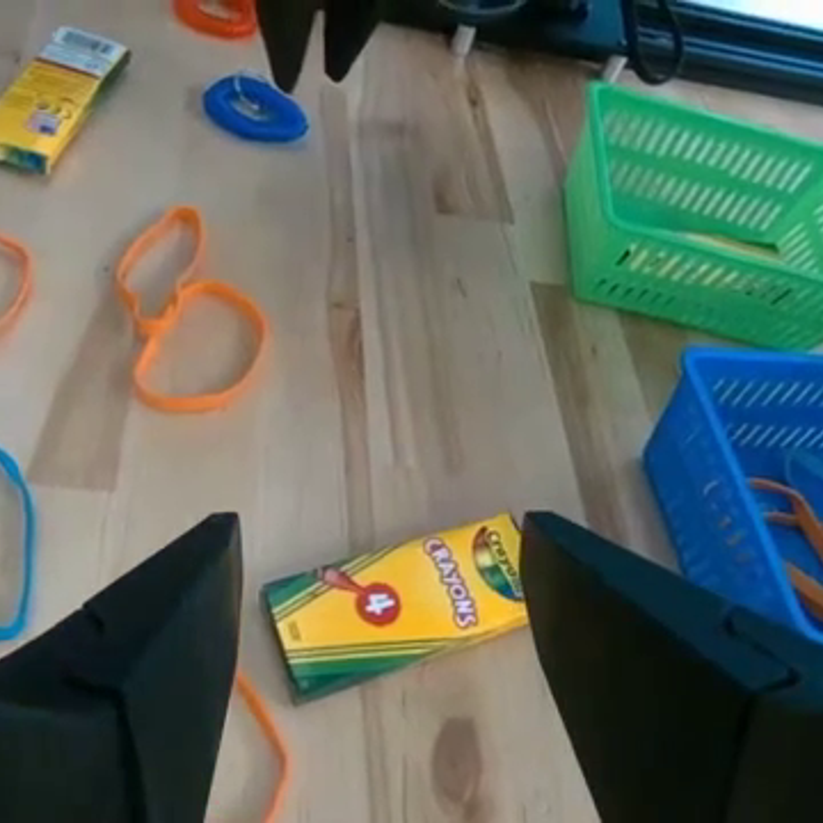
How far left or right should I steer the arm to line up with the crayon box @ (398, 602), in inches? right: 0.5 inches
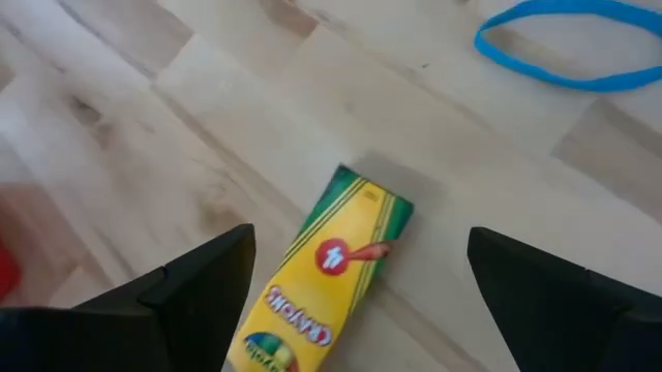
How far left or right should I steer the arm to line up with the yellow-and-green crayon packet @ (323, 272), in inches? left: 0.6 inches
